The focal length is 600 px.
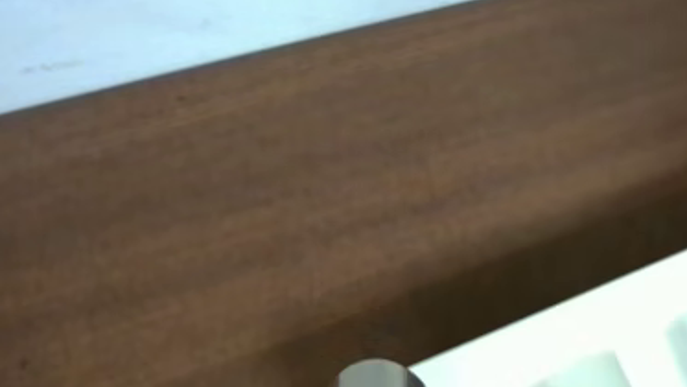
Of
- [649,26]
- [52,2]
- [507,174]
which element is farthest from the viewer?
[649,26]

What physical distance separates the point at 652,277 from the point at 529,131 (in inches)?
4.33

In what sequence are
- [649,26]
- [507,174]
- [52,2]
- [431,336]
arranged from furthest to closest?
[649,26] > [507,174] > [431,336] > [52,2]

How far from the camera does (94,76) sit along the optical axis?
0.304 m

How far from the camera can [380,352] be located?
27.5cm

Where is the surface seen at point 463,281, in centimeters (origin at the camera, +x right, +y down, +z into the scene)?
(6.0, 4.3, 29.2)

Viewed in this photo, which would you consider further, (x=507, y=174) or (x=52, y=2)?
(x=507, y=174)

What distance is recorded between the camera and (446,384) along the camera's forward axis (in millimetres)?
228

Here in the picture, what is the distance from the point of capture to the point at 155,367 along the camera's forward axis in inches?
10.41

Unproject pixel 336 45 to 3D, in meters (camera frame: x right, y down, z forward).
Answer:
(-0.003, -0.082, 0.339)

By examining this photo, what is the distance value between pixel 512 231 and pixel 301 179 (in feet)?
0.367

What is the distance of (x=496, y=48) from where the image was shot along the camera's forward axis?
1.145 feet

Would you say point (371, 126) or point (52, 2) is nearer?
point (52, 2)

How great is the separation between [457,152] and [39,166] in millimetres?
208

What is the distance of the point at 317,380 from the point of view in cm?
26.8

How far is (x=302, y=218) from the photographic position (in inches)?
11.70

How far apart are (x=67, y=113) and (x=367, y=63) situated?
157mm

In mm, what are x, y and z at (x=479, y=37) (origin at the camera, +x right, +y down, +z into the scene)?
(80, -91, 351)

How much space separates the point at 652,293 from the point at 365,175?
146mm

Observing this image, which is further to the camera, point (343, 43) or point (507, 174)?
point (343, 43)

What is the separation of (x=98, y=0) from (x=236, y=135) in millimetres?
87

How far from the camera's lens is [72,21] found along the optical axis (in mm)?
266

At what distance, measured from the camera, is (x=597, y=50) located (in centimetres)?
35.5
